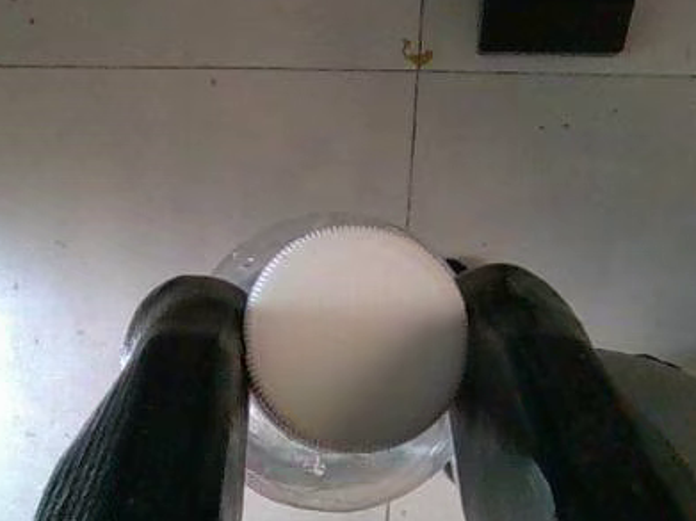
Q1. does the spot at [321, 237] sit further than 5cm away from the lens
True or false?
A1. true

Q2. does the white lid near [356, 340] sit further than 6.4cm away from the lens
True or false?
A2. true

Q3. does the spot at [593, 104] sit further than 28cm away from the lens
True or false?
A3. true

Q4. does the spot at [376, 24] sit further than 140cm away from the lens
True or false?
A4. false

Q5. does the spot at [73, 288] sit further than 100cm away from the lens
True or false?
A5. false

